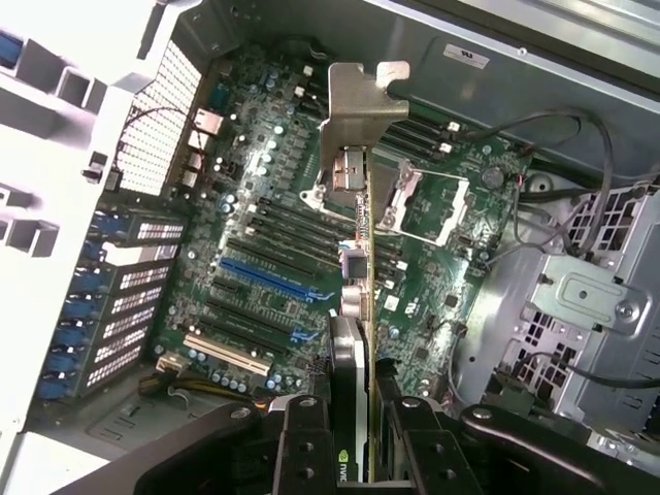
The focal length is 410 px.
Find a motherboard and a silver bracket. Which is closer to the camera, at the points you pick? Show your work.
Motherboard: pixel (255, 291), depth ≈ 39.5 cm
Silver bracket: pixel (575, 291), depth ≈ 31.0 cm
Compare the depths: 31.0 < 39.5
Closer to the camera: silver bracket
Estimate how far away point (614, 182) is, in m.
0.385
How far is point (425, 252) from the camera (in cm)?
39.0
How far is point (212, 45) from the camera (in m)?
0.316
